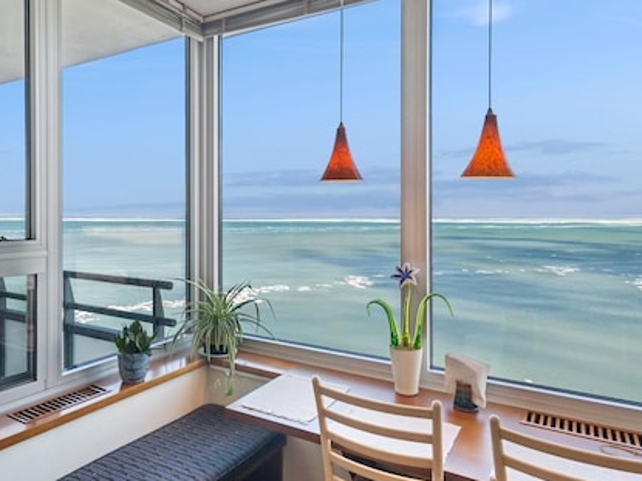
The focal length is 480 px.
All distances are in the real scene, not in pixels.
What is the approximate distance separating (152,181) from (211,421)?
138 cm

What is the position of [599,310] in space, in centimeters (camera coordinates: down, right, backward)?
(30, 116, -225)

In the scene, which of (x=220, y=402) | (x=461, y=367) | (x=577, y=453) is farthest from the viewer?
(x=220, y=402)

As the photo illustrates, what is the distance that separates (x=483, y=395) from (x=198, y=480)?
1.20 metres

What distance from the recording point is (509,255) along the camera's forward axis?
239cm

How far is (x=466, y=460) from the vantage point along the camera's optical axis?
1624mm

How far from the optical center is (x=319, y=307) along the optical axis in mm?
2769

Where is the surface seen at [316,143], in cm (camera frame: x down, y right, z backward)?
(-55, -4, -277)

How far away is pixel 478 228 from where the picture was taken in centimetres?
243

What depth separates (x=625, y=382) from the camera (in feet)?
7.13

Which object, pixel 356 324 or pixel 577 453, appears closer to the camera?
pixel 577 453

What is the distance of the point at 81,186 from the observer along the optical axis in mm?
2219

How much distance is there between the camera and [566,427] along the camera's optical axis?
6.66 feet

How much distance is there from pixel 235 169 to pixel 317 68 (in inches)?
30.0

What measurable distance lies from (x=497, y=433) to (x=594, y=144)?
56.0 inches

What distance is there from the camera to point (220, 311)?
262 cm

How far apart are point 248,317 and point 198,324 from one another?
11.7 inches

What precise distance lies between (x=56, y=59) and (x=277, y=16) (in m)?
1.25

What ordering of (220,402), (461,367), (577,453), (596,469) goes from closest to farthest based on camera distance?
(577,453), (596,469), (461,367), (220,402)

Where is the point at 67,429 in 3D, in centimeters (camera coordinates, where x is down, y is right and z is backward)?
(78, -104, -184)

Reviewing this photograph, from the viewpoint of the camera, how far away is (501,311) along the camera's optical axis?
2.39m

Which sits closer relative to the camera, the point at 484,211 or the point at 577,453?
the point at 577,453
